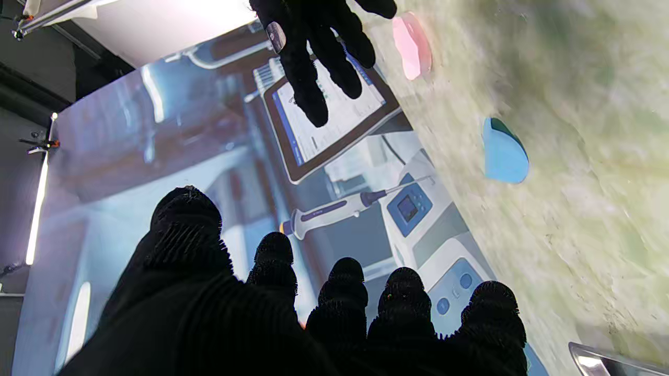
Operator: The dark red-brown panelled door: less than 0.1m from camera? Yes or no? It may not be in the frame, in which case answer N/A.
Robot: N/A
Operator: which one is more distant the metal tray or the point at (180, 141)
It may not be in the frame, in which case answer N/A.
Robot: The point at (180, 141).
